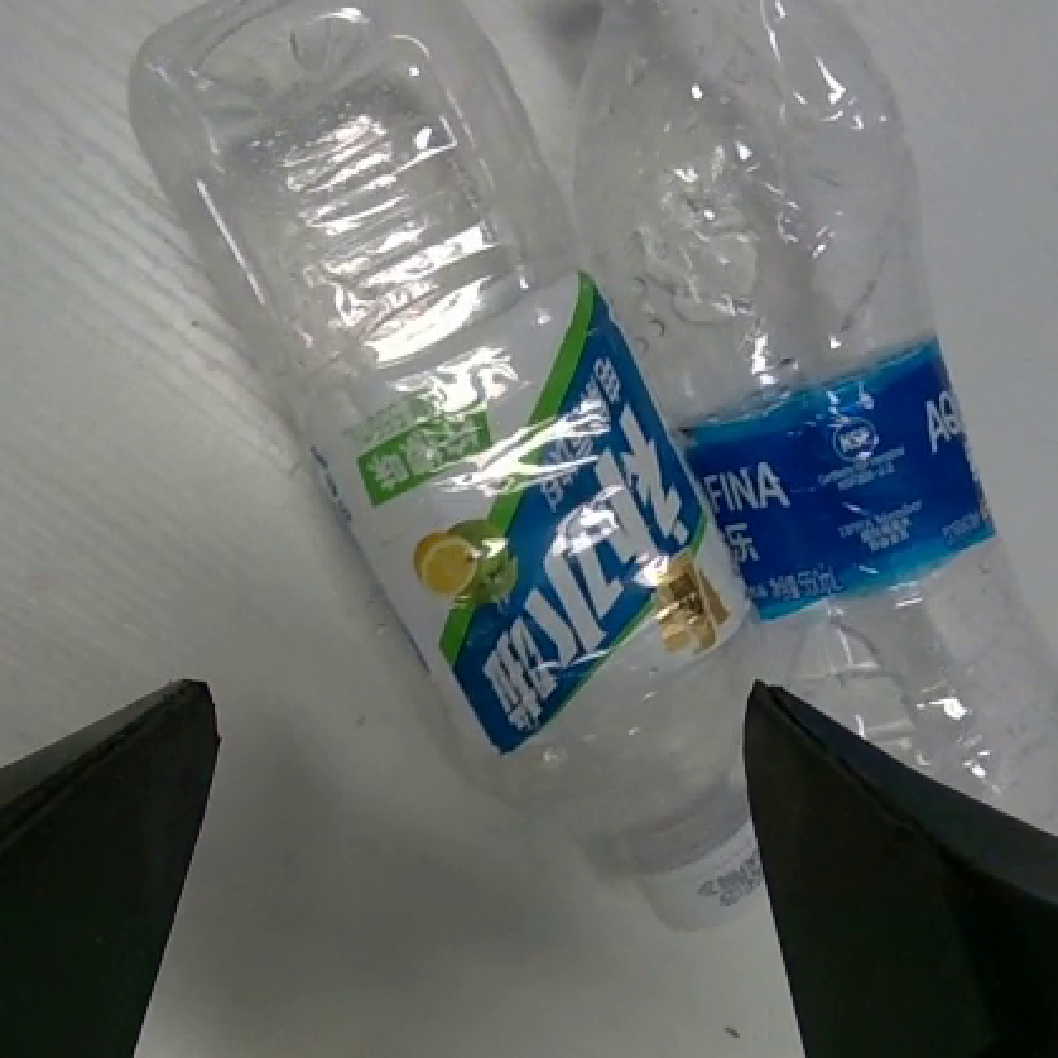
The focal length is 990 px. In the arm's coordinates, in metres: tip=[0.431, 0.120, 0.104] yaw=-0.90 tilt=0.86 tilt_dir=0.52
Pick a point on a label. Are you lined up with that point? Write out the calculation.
Label: pixel (839, 488)
Going straight down, the gripper lands at: (456, 683)
Error right in the image ≈ 0.072 m
Error up in the image ≈ 0.036 m
Image right, in the arm's axes = (cos(yaw), sin(yaw)) = (cos(-0.90), sin(-0.90)) = (0.622, -0.783)
Image up, in the arm's axes = (-sin(yaw), cos(yaw)) = (0.783, 0.622)
Move = error right × image right + error up × image up = 0.072 × (0.622, -0.783) + 0.036 × (0.783, 0.622) = (0.073, -0.034) m
Goal = tip + move = (0.431, 0.120) + (0.073, -0.034) = (0.504, 0.086) m
Length of the move = √(0.073² + (-0.034)²) = 0.081 m
Lined up (within 0.02 m)? 0.081 ≥ 0.02, so no
